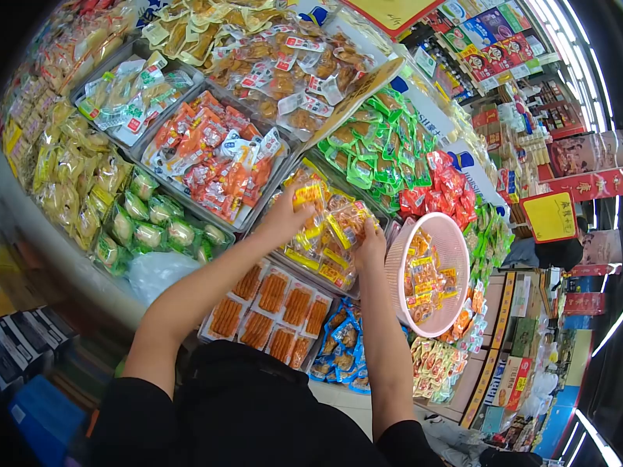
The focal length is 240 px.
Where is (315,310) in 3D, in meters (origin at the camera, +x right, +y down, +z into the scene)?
(0.009, 0.198, 0.597)

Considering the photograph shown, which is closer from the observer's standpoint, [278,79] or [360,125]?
[278,79]

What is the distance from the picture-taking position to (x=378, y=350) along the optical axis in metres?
0.368

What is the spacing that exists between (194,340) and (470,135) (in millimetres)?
1312

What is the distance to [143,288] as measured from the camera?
1.417ft

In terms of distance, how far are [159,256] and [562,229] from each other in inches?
50.15

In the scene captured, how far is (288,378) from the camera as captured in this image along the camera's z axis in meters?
0.389

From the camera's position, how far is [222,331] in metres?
0.473

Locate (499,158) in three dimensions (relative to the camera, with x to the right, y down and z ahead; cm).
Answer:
(204.0, -87.8, 196.3)

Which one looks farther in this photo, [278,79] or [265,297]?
[265,297]

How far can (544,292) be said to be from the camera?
2689mm

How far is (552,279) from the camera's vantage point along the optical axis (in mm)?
2505

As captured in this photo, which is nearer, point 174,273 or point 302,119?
point 174,273

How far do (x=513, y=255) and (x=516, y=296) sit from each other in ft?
3.181

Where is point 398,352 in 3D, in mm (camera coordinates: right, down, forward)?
(142, 201, 350)

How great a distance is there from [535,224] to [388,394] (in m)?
0.853

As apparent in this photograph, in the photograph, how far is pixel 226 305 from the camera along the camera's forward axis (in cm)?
49.2

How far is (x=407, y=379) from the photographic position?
326 mm

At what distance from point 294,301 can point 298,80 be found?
1.681 feet

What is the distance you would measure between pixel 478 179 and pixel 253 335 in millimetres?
829

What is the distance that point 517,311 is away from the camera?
1.329 meters
